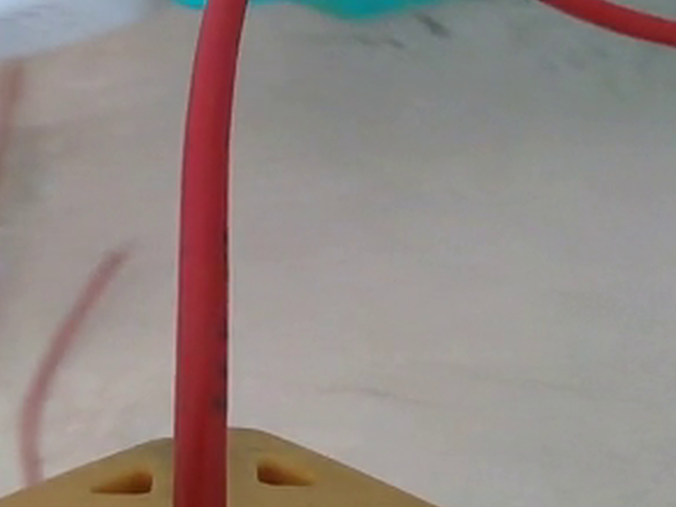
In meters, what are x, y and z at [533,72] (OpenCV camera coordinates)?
(0.070, -0.066, 0.340)

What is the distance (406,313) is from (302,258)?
4.5 cm

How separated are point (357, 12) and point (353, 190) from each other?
6.8 cm

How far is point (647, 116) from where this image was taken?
32.7 cm

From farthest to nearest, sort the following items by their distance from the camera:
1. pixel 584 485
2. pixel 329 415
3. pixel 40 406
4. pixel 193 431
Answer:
pixel 40 406 > pixel 329 415 > pixel 584 485 > pixel 193 431

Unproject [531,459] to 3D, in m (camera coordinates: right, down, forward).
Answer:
(0.061, 0.066, 0.318)

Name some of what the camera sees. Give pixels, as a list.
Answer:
- held red cable (204, 177)

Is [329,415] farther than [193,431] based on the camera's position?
Yes

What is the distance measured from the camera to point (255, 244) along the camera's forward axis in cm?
35.9

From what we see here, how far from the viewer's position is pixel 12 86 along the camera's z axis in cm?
40.9

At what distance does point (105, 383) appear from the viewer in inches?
14.46

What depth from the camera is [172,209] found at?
0.373m

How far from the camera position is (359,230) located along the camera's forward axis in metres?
0.348

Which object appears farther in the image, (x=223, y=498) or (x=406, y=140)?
(x=406, y=140)

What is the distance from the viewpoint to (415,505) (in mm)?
80

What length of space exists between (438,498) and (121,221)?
165 mm

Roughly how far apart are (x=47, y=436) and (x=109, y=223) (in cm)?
9.1

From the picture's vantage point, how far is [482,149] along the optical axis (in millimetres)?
341
